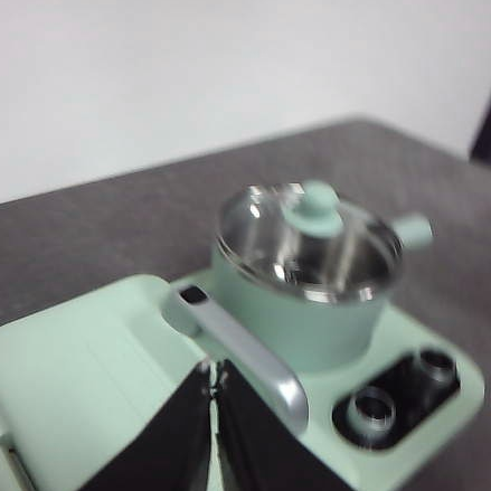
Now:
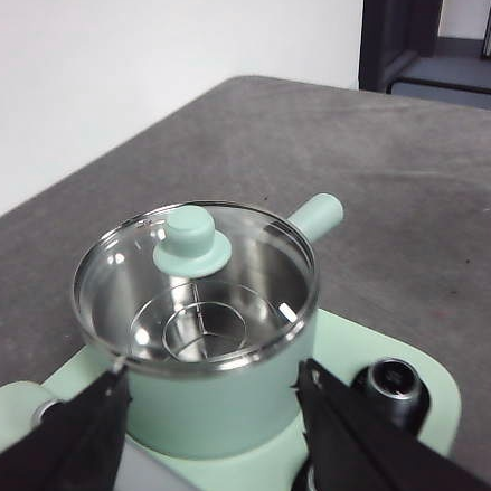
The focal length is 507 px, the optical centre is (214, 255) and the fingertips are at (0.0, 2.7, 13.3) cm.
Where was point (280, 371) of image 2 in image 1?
[348, 321]
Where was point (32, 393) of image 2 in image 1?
[164, 285]
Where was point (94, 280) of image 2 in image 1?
[236, 214]
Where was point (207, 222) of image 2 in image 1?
[332, 199]
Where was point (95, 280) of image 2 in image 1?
[237, 215]
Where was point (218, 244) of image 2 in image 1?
[334, 218]
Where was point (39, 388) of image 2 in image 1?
[168, 285]
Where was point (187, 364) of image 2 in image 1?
[285, 286]
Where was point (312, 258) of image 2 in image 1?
[401, 257]
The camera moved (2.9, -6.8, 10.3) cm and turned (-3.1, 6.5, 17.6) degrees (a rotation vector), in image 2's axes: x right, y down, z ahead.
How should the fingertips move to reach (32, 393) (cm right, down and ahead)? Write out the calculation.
Match in image 1: (164, 285)
Lens distortion: small
With the camera's turn undone = (164, 285) rotated by (3.1, -6.5, -17.6) degrees = (114, 281)
Parallax in y = 281 - 393 = -112 px
Pixels from centre = 281 - 255 = 26 px
Depth = (focal length * move down - pixels from centre * move ahead) / parallax = (507 * (-6.8) - 26 * 10.3) / (-112) = (-3447.6 - 267.8) / (-112) = -3715.4 / (-112) = 33.2 cm
Right of the camera = (x - centre x) * depth / focal length = (32 - 214) * 33.2 / 507 = -11.9 cm
Down from the camera = (y - centre y) * depth / focal length = (393 - 255) * 33.2 / 507 = 9.0 cm
From the fingertips = (right, down, depth) - fingertips = (-11.9, 9.0, 33.2) - (0.0, 2.7, 13.3) = (-11.9, 6.3, 19.9) cm
If I closed now, would that point be between the fingertips? no
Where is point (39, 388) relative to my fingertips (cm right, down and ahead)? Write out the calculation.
Match in image 1: (168, 285)
Lens distortion: small
With the camera's turn undone = (168, 285) rotated by (3.1, -6.5, -17.6) degrees = (118, 280)
Parallax in y = 280 - 388 = -108 px
Pixels from centre = 280 - 255 = 25 px
Depth = (focal length * move down - pixels from centre * move ahead) / parallax = (507 * (-6.8) - 25 * 10.3) / (-108) = (-3447.6 - 257.5) / (-108) = -3705.1 / (-108) = 34.3 cm
Right of the camera = (x - centre x) * depth / focal length = (39 - 214) * 34.3 / 507 = -11.8 cm
Down from the camera = (y - centre y) * depth / focal length = (388 - 255) * 34.3 / 507 = 9.0 cm
From the fingertips = (right, down, depth) - fingertips = (-11.8, 9.0, 34.3) - (0.0, 2.7, 13.3) = (-11.8, 6.3, 21.0) cm
If I closed now, would that point be between the fingertips? no
